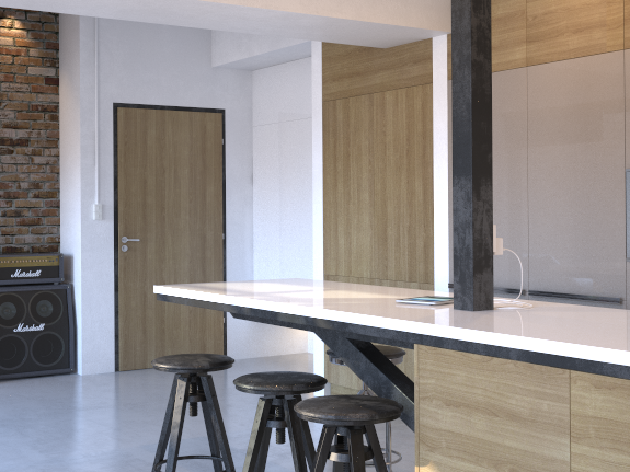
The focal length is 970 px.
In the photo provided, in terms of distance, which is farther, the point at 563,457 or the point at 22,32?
the point at 22,32

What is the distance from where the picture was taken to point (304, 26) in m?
5.21

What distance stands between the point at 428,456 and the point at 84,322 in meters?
4.98

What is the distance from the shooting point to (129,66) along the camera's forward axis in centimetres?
768

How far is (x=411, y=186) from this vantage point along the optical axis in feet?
18.9

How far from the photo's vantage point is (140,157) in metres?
7.74

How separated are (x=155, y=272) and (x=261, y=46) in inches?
78.7

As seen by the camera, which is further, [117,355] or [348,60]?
[117,355]

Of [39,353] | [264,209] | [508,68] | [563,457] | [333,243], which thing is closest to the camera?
[563,457]

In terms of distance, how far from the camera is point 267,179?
8.14m

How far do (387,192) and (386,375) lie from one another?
7.70ft

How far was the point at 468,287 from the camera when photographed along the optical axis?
11.0ft

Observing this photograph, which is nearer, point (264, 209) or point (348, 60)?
point (348, 60)

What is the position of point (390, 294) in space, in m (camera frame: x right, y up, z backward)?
(0.31, -0.24, -4.06)

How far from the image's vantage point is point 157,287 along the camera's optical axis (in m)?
4.58

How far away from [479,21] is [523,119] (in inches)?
69.5

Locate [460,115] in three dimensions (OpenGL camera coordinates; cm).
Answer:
(50, 42, -337)

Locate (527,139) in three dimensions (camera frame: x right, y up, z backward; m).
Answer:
(1.09, 0.50, -5.00)

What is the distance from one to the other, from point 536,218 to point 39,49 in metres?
4.57

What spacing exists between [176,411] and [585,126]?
2.35 meters

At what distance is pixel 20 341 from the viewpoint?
7.33m

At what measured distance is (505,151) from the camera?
202 inches

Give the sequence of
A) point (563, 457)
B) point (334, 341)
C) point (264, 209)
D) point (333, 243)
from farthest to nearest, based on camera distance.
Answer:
point (264, 209) → point (333, 243) → point (334, 341) → point (563, 457)
